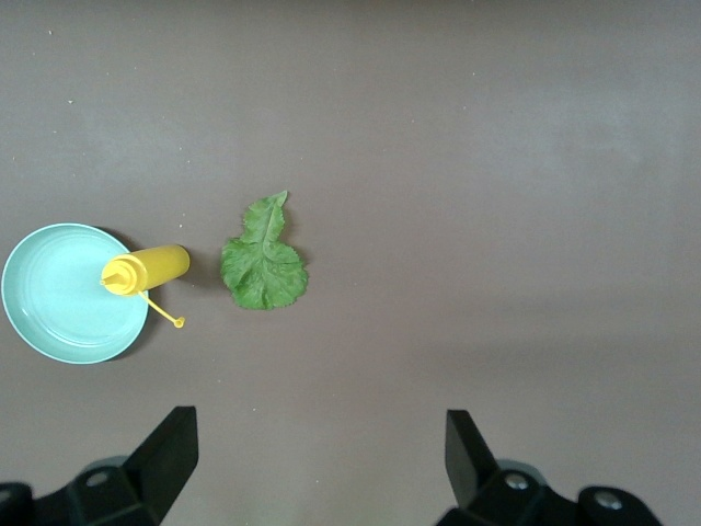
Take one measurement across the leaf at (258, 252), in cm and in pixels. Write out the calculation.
Physical span ~ 14.6 cm
Opposite edges: (248, 209), (272, 308)
Span in pixels = sqrt((272 - 248)**2 + (308 - 209)**2) = 102 px
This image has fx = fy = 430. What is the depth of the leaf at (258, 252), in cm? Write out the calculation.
Depth = focal length * physical span / span in pixels = 430 * 14.6 / 102 = 61.5 cm
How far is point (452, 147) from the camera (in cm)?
58.9
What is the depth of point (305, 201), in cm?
59.5
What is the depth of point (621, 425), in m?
0.654
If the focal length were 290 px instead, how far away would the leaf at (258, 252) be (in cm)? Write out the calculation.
Depth = focal length * physical span / span in pixels = 290 * 14.6 / 102 = 41.5 cm
